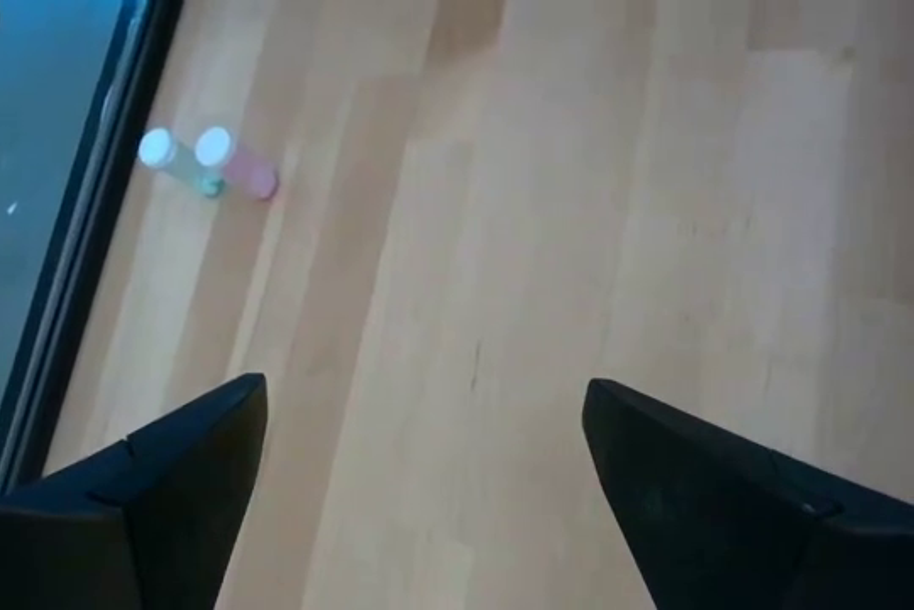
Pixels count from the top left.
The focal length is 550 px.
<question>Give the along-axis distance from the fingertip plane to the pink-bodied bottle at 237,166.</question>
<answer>about 270 mm</answer>
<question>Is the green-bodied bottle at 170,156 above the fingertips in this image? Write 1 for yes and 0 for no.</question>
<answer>1</answer>
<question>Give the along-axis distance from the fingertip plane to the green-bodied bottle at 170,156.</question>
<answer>about 281 mm</answer>
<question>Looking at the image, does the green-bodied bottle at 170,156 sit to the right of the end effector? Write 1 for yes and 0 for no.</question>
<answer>0</answer>
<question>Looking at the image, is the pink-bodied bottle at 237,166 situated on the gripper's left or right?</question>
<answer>left</answer>
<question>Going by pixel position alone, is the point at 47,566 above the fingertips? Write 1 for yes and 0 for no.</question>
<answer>0</answer>
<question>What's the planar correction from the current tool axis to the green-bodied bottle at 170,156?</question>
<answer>150 mm to the left and 27 mm up</answer>
